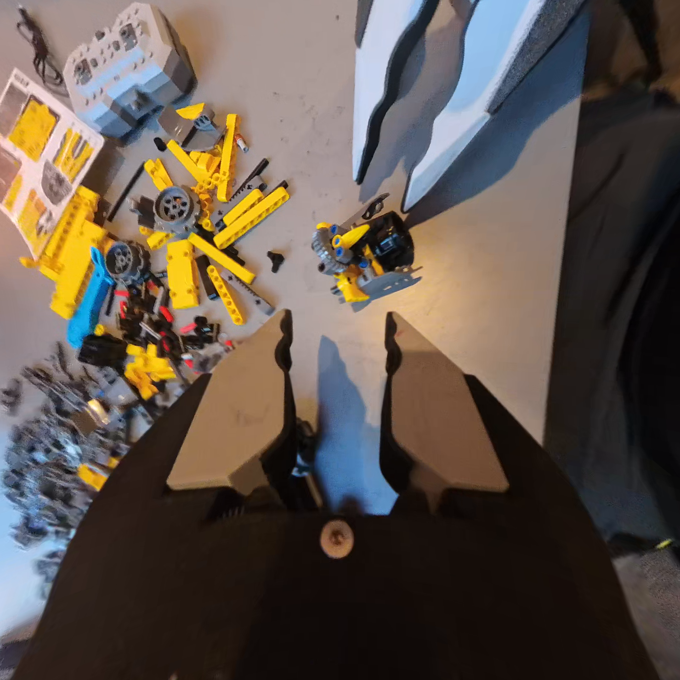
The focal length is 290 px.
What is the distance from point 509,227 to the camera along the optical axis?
0.193 meters

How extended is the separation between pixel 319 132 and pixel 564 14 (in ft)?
0.521

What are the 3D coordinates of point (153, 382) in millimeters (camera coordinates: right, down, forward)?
(-164, 37, 251)

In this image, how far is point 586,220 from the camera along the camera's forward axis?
0.262 meters

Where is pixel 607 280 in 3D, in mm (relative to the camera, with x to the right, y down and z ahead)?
(239, -53, 255)

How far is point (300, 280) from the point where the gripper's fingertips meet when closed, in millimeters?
88

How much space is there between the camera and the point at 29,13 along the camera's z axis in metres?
0.298

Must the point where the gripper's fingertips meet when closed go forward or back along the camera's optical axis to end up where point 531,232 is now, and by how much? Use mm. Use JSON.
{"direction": "forward", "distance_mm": 38}

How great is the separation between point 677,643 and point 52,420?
137.4 cm

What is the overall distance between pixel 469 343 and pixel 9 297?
0.453 m

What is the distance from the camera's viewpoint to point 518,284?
0.628ft

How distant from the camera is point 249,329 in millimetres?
237

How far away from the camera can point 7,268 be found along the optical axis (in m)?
0.303

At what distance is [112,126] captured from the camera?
24.9cm

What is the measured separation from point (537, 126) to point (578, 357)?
0.635ft

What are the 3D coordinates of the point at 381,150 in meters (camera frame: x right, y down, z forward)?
(0.031, -0.142, 0.214)

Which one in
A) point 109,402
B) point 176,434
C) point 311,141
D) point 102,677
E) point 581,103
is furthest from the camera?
point 581,103

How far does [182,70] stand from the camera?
236 mm

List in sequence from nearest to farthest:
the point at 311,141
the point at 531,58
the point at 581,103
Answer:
the point at 531,58 < the point at 311,141 < the point at 581,103

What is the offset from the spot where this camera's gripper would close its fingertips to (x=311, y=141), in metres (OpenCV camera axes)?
(-0.022, -0.142, 0.074)

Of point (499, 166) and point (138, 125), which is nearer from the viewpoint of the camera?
point (499, 166)

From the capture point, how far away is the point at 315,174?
22.6 cm

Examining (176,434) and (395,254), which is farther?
(395,254)

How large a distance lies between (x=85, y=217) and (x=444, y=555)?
0.355m

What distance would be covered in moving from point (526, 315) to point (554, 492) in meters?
0.159

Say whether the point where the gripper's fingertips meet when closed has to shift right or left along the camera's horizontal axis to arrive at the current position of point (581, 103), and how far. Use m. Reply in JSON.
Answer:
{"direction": "right", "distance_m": 0.246}

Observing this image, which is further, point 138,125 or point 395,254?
point 138,125
